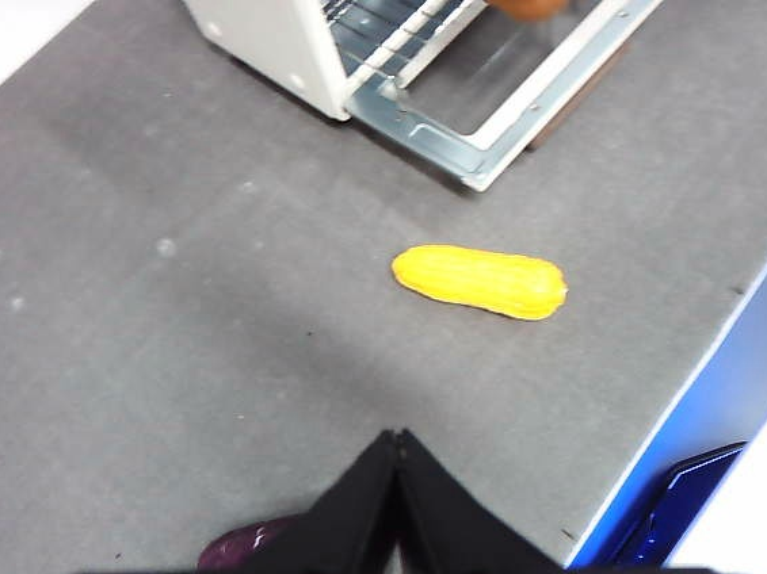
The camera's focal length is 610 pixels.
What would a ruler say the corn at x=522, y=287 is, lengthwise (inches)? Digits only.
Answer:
5.3
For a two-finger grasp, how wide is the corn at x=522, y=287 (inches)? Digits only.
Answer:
1.7
